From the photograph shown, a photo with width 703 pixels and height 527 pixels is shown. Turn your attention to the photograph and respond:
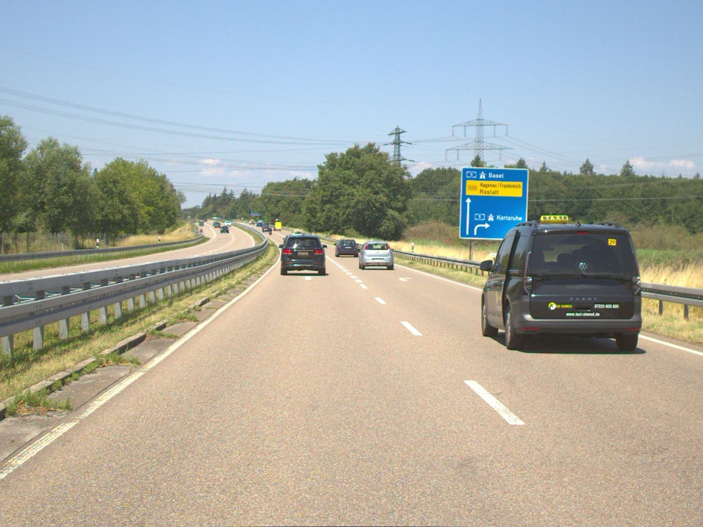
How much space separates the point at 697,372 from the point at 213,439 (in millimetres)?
7949

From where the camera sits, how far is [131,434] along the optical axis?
37.2 feet

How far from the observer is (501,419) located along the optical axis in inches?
498

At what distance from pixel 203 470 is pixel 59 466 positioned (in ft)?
3.18

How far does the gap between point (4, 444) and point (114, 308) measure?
47.9 feet

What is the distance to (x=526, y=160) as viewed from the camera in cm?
7464

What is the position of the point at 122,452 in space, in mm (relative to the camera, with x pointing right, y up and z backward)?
(-1600, -1314, -10507)

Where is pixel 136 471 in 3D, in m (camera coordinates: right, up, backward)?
(-1.39, -1.34, -9.77)

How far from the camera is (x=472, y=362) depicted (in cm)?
1835

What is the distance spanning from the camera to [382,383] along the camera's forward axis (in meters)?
15.7

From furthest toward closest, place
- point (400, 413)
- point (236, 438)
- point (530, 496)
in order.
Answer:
1. point (400, 413)
2. point (236, 438)
3. point (530, 496)

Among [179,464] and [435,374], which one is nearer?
[179,464]

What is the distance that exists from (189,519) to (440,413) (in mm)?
5184

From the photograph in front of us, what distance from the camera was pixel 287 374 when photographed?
16.4 metres

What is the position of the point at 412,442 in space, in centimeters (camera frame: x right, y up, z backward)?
(46, -132, -1122)

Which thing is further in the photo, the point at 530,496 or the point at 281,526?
the point at 530,496

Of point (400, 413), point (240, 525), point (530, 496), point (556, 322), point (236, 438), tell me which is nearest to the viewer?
point (240, 525)

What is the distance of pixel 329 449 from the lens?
10649 millimetres

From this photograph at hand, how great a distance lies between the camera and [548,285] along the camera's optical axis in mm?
19566

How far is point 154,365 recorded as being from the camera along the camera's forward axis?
1741 centimetres

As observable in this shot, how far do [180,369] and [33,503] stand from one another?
8.36 metres

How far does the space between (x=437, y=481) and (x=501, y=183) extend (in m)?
65.7
